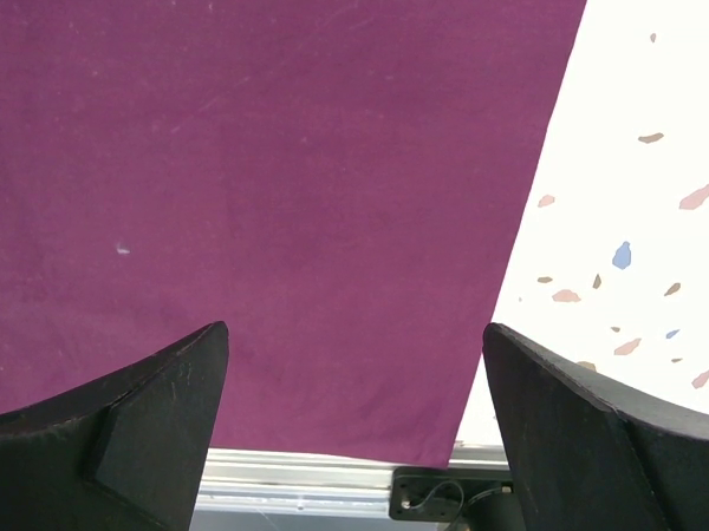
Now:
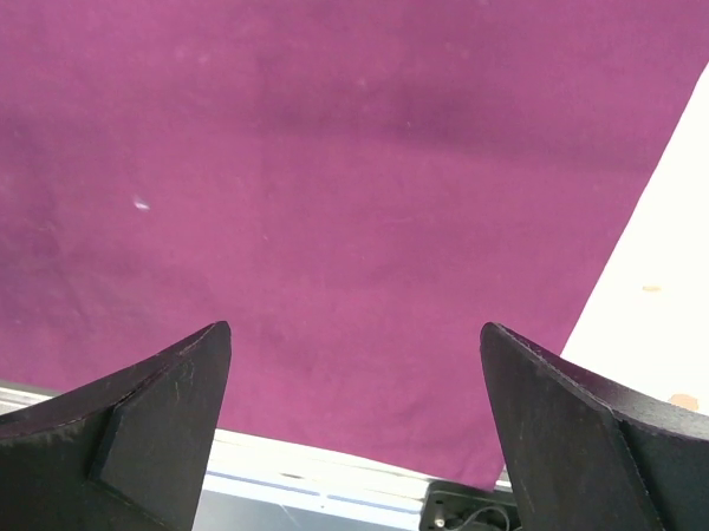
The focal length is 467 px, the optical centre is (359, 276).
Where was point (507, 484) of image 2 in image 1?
[460, 461]
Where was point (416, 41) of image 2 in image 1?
[343, 108]
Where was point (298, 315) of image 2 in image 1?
[266, 332]
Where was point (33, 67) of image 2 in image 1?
[25, 143]
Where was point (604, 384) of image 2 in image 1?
on the gripper
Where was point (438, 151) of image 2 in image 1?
[369, 188]
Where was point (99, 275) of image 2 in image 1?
[84, 316]
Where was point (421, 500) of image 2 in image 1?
[388, 488]
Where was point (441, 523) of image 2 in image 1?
[407, 505]
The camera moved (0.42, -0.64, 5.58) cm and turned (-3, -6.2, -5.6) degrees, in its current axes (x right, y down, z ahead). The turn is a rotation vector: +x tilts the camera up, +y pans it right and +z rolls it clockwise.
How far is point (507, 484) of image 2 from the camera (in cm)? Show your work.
Same point in image 1: (460, 461)
Lens distortion: small
With the camera's turn undone = (460, 461) rotated by (3, 6.2, 5.6) degrees = (494, 449)
Disparity in y = 449 - 484 = -35 px
Pixels from centre = 449 - 276 = 173 px
Depth = (focal length × move down - pixels from centre × move ahead) / disparity = (467 × (-0.64) - 173 × 5.58) / (-35) = (-298.88 - 965.34) / (-35) = -1264.22 / (-35) = 36.1 cm
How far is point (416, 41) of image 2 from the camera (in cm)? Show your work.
Same point in image 1: (343, 108)
Lens distortion: small
With the camera's turn undone = (343, 108) rotated by (3, 6.2, 5.6) degrees = (412, 81)
Disparity in y = 81 - 41 = 40 px
Pixels from centre = 81 - 276 = -195 px
Depth = (focal length × move down - pixels from centre × move ahead) / disparity = (467 × (-0.64) - (-195) × 5.58) / 40 = (-298.88 - (-1088.1)) / 40 = 789.22 / 40 = 19.7 cm
